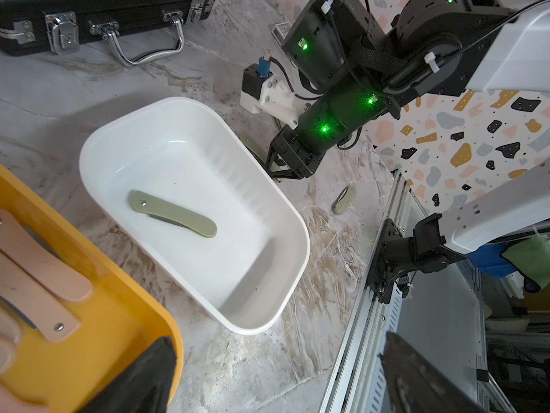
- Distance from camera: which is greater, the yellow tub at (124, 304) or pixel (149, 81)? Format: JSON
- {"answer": "pixel (149, 81)"}
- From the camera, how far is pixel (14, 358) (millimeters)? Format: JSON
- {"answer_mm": 167}
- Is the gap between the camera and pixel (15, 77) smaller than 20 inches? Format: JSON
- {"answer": true}
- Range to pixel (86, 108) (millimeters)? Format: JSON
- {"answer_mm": 265}
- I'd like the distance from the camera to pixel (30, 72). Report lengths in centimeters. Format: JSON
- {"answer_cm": 24.6}
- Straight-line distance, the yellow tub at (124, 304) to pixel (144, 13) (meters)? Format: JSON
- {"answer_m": 0.329}
